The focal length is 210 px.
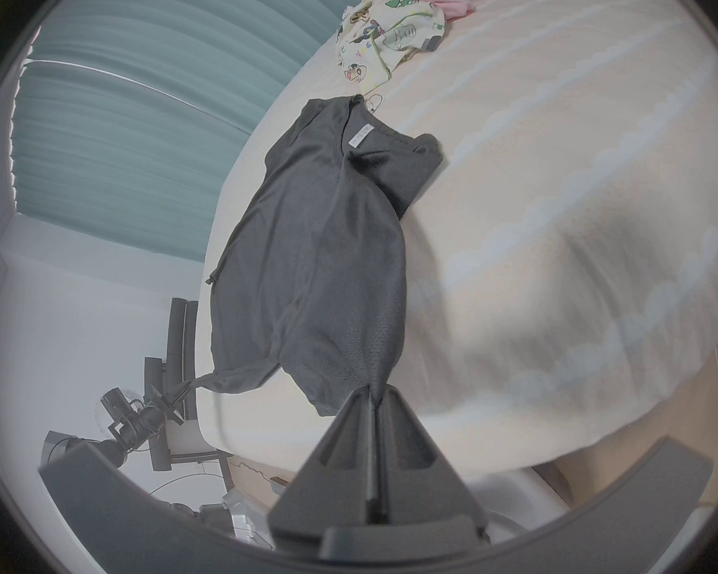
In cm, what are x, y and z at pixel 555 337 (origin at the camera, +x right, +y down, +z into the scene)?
(9.5, 2.6, 7.6)

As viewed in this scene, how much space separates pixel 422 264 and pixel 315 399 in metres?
0.14

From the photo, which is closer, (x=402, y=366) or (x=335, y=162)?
(x=402, y=366)

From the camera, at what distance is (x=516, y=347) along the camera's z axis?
88 millimetres

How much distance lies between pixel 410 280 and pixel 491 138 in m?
0.12

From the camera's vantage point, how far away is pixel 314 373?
16.4 centimetres

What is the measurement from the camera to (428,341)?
4.77 inches

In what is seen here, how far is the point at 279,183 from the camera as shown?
339 millimetres

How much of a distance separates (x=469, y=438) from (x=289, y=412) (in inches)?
7.24

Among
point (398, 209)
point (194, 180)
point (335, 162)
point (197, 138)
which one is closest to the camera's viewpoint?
point (398, 209)

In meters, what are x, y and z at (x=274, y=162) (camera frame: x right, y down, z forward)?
(-0.174, -0.248, 0.368)

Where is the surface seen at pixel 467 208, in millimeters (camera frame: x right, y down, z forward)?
(69, -50, 118)

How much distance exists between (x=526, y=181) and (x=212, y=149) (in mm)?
1956

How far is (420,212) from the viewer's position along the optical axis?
14.1 cm

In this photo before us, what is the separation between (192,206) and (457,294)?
2.37 m

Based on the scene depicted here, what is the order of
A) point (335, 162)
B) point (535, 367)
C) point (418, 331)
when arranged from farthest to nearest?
1. point (335, 162)
2. point (418, 331)
3. point (535, 367)

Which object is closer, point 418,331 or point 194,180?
point 418,331

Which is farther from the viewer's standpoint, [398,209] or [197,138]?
[197,138]

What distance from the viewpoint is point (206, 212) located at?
173.6 cm

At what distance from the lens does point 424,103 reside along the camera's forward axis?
15.6cm

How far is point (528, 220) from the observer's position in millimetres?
91

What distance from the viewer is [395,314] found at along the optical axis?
0.13 metres

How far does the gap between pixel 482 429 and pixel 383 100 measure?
1.065ft
